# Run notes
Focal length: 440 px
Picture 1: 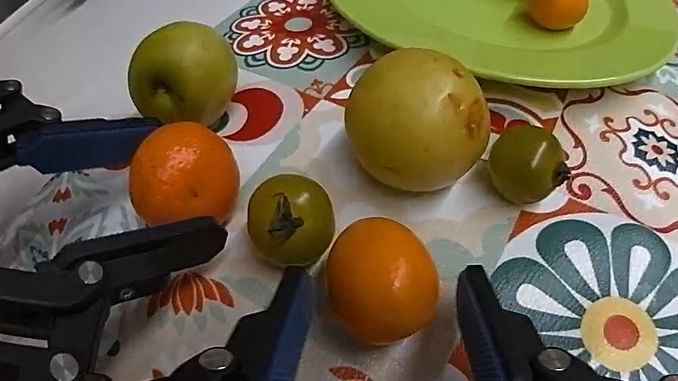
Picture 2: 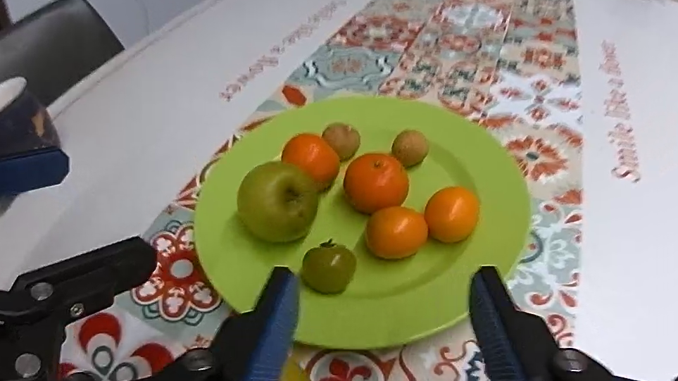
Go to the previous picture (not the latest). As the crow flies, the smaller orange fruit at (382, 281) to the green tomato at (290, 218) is 1.4 in.
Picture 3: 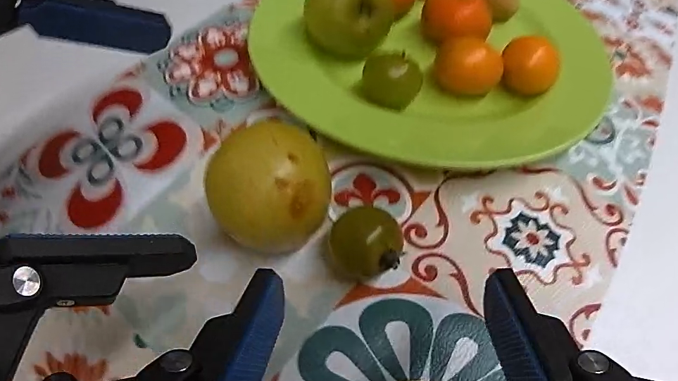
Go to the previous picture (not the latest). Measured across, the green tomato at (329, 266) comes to 1.1 in.
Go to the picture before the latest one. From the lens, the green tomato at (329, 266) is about 8.9 in away.
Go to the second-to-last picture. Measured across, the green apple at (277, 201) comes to 1.9 in.
